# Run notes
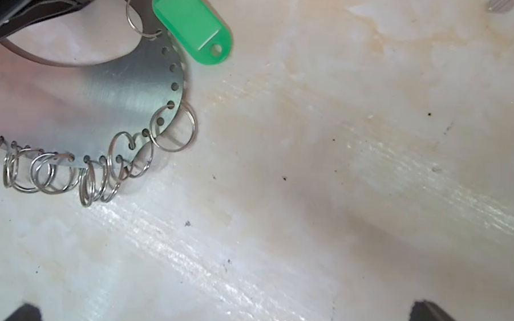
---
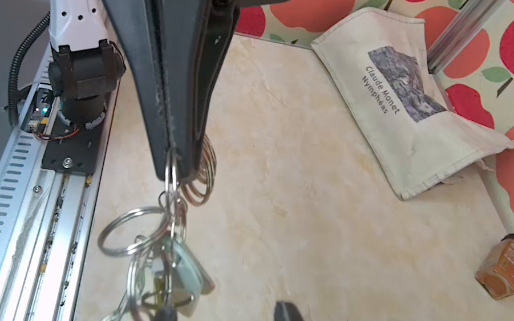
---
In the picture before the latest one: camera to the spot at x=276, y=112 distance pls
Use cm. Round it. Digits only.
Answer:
19
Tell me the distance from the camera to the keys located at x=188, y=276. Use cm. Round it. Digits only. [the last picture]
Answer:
13
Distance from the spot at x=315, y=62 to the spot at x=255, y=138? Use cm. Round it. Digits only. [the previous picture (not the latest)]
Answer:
4
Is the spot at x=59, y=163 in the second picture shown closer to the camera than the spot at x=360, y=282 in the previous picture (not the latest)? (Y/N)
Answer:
N
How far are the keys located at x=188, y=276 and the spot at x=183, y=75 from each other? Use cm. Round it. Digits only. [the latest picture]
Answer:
6
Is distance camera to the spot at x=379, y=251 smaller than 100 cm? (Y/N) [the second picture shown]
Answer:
Y
